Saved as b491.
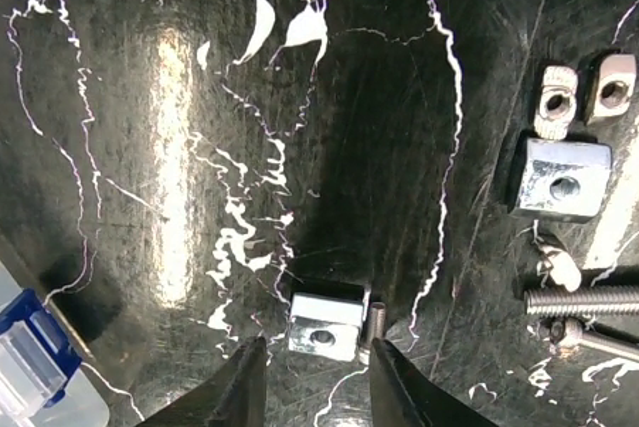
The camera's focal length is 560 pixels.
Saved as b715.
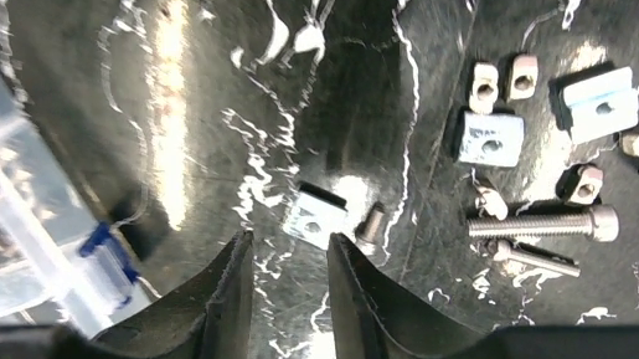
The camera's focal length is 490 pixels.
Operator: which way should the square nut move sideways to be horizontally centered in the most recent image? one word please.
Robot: Left.
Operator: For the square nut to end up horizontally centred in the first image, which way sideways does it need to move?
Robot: Left.
